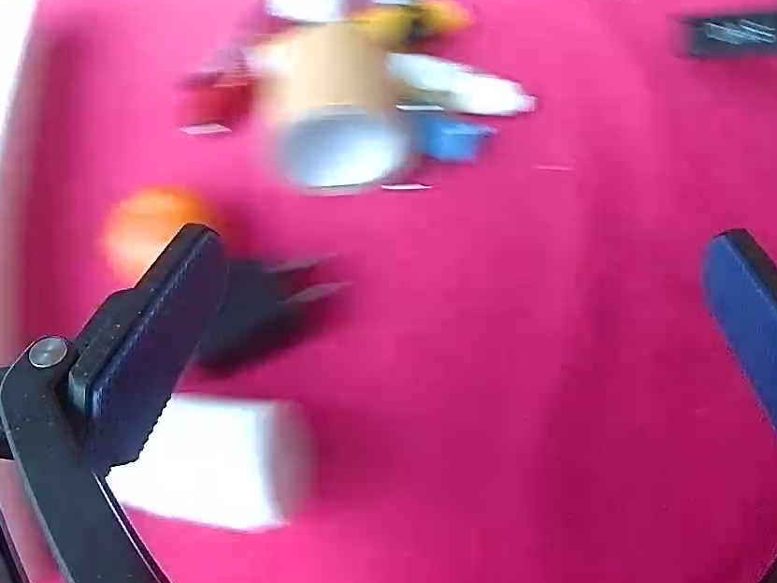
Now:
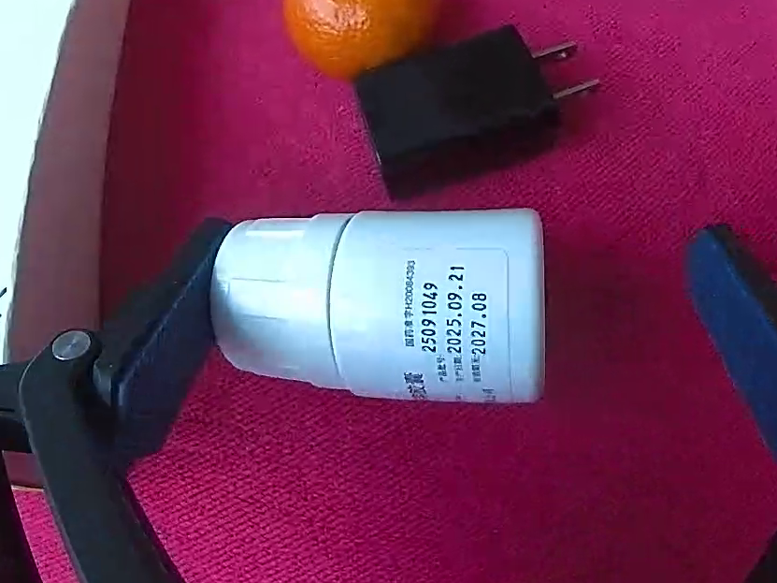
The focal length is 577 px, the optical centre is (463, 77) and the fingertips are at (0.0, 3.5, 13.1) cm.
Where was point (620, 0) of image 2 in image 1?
[373, 205]
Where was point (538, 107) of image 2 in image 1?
[285, 314]
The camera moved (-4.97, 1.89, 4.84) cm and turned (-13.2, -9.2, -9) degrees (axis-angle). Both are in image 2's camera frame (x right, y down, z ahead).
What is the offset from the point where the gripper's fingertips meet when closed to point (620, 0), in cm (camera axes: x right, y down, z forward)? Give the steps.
Same point in image 1: (373, 205)
Lens distortion: small
With the camera's turn undone = (373, 205) rotated by (13.2, 9.2, 9) degrees = (459, 62)
Shift in x = 459 − 620 = -161 px
Pixels from centre = 459 − 463 = -4 px
Depth = (focal length × move right − pixels from centre × move ahead) / shift = (577 × (-4.97) − (-4) × 4.84) / (-161) = (-2867.69 − (-19.36)) / (-161) = -2848.33 / (-161) = 17.7 cm
Right of the camera ≈ 5.0 cm
Down from the camera ≈ -2.4 cm
From the fingertips = (right, down, depth) − fingertips = (5.0, -2.4, 17.7) − (0.0, 3.5, 13.1) = (5.0, -5.9, 4.6) cm
Between the fingers? no
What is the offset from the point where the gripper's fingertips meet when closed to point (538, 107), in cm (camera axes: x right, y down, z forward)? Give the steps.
Same point in image 1: (285, 314)
Lens distortion: too large to triangulate
Estimated depth ≈ 12.5 cm
Right of the camera = (x − centre x) × depth / focal length = (538 − 463) × 12.5 / 577 = 1.6 cm
Down from the camera = (y − centre y) × depth / focal length = (107 − 77) × 12.5 / 577 = 0.6 cm
From the fingertips = (right, down, depth) − fingertips = (1.6, 0.6, 12.5) − (0.0, 3.5, 13.1) = (1.6, -2.9, -0.6) cm
Between the fingers? no
